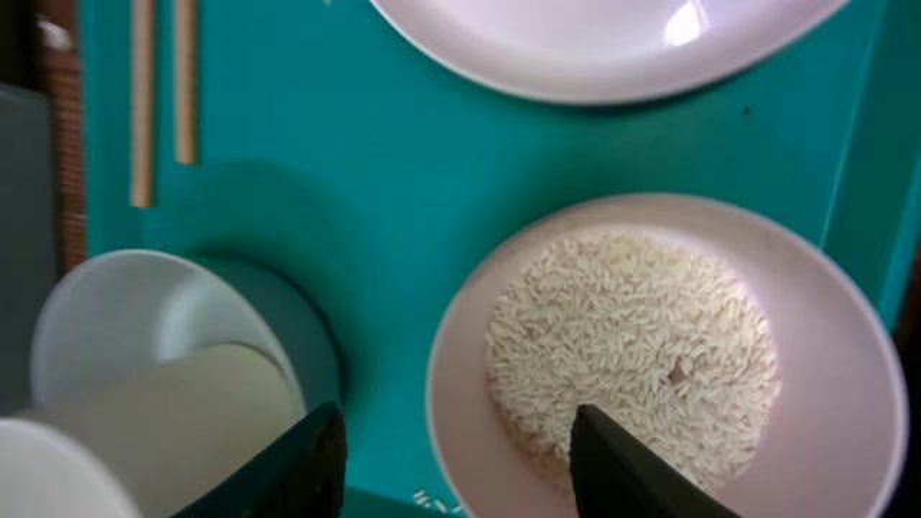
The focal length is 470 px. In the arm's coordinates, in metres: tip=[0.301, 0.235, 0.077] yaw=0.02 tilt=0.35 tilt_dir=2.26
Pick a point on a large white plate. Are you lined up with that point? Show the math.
Large white plate: at (564, 51)
Where the gripper would land: (501, 326)
Error right in the image ~ 0.018 m
Error up in the image ~ 0.093 m
Image right, in the arm's axes = (cos(yaw), sin(yaw)) = (cos(0.02), sin(0.02)) = (1.000, 0.020)
Image up, in the arm's axes = (-sin(yaw), cos(yaw)) = (-0.020, 1.000)
Move = error right * image right + error up * image up = 0.018 * (1.000, 0.020) + 0.093 * (-0.020, 1.000) = (0.016, 0.093) m
New position = tip + move = (0.301, 0.235) + (0.016, 0.093) = (0.317, 0.328) m
Distance to move = sqrt(0.016**2 + 0.093**2) = 0.094 m
Lined up (within 0.02 m)? 0.094 >= 0.02, so no
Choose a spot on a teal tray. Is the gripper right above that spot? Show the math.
Teal tray: at (379, 167)
Where the gripper would land: (501, 326)
Error right in the image ~ -0.053 m
Error up in the image ~ 0.055 m
Image right, in the arm's axes = (cos(yaw), sin(yaw)) = (cos(0.02), sin(0.02)) = (1.000, 0.020)
Image up, in the arm's axes = (-sin(yaw), cos(yaw)) = (-0.020, 1.000)
Move = error right * image right + error up * image up = -0.053 * (1.000, 0.020) + 0.055 * (-0.020, 1.000) = (-0.054, 0.054) m
New position = tip + move = (0.301, 0.235) + (-0.054, 0.054) = (0.247, 0.289) m
Distance to move = sqrt((-0.054)**2 + 0.054**2) = 0.076 m
Lined up (within 0.02 m)? 0.076 >= 0.02, so no
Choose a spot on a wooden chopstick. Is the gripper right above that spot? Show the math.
Wooden chopstick: at (190, 52)
Where the gripper would land: (501, 326)
Error right in the image ~ -0.136 m
Error up in the image ~ 0.104 m
Image right, in the arm's axes = (cos(yaw), sin(yaw)) = (cos(0.02), sin(0.02)) = (1.000, 0.020)
Image up, in the arm's axes = (-sin(yaw), cos(yaw)) = (-0.020, 1.000)
Move = error right * image right + error up * image up = -0.136 * (1.000, 0.020) + 0.104 * (-0.020, 1.000) = (-0.138, 0.101) m
New position = tip + move = (0.301, 0.235) + (-0.138, 0.101) = (0.163, 0.336) m
Distance to move = sqrt((-0.138)**2 + 0.101**2) = 0.171 m
Lined up (within 0.02 m)? 0.171 >= 0.02, so no
